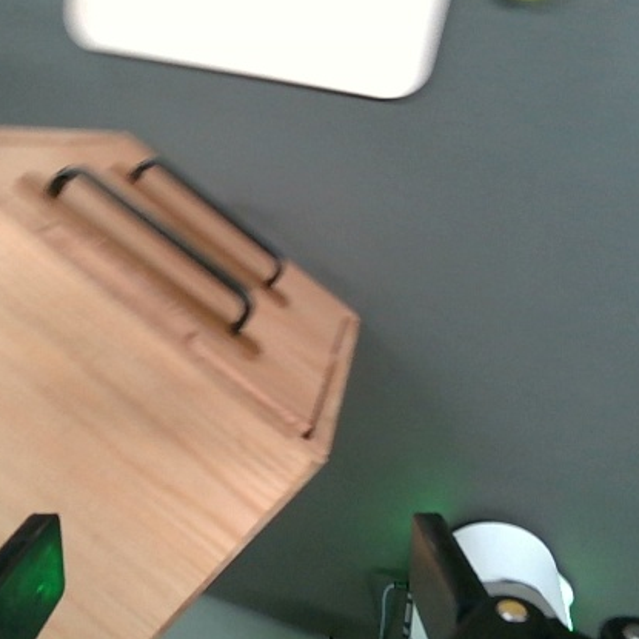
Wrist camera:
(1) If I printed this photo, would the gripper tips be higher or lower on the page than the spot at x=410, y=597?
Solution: Higher.
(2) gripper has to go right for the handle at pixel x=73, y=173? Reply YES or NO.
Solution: NO.
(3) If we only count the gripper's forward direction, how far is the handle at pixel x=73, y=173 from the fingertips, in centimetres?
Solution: About 27 centimetres.
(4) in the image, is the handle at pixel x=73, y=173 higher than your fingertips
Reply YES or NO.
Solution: YES.
